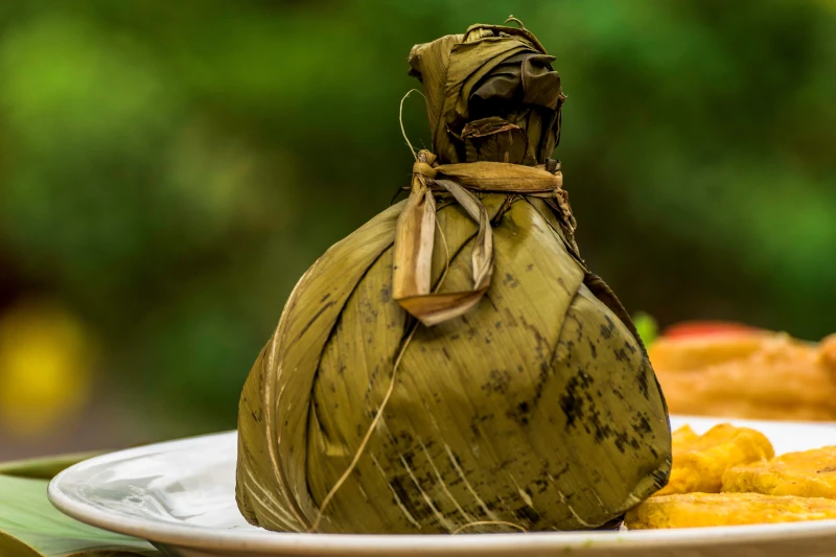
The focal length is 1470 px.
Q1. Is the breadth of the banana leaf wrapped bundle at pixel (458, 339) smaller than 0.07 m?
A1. No

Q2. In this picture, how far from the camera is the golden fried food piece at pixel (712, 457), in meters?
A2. 0.499

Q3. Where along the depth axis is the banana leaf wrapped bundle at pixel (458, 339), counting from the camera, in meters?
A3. 0.433

